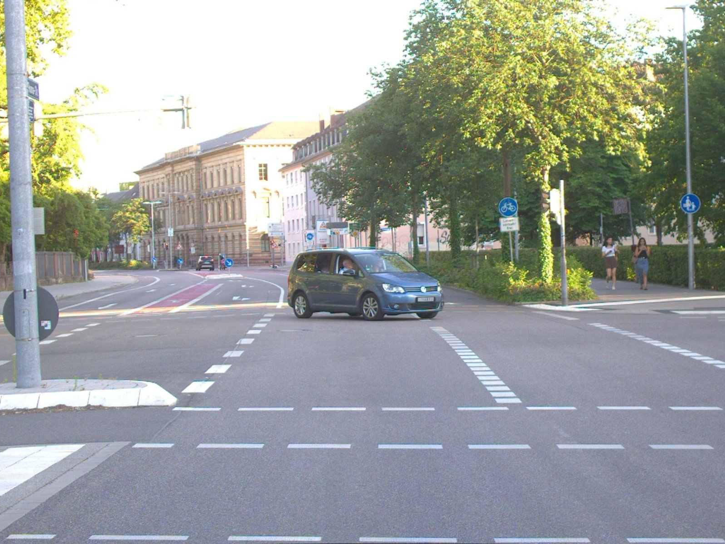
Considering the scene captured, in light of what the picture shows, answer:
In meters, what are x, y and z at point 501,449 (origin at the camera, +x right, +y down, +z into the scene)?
(1.08, 1.37, 12.08)

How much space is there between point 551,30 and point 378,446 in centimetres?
2994

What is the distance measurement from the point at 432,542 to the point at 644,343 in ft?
56.3

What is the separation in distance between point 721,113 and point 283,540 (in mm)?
40642

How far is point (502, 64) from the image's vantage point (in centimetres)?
4016

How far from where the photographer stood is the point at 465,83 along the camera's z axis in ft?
138

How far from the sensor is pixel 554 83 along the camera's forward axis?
137 feet

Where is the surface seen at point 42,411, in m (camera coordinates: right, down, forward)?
(-3.16, 1.37, 15.40)

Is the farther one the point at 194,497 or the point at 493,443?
the point at 493,443

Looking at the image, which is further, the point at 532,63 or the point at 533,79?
the point at 533,79

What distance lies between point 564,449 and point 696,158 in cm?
4298

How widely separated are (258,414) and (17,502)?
5.36 m

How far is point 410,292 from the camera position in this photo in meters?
33.9

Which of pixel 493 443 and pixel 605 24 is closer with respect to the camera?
pixel 493 443

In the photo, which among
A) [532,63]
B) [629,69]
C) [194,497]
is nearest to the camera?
[194,497]

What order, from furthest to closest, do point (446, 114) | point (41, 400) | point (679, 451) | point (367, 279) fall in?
point (446, 114) → point (367, 279) → point (41, 400) → point (679, 451)

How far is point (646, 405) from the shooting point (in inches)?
610

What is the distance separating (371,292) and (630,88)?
12.6 metres

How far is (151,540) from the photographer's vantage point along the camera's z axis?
26.7 feet

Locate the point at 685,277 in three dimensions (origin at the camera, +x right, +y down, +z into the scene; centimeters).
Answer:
(1088, 20, 5216)

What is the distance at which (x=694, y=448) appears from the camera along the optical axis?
39.9 ft

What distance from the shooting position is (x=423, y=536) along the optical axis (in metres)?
8.36

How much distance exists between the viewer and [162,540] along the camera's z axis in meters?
8.19
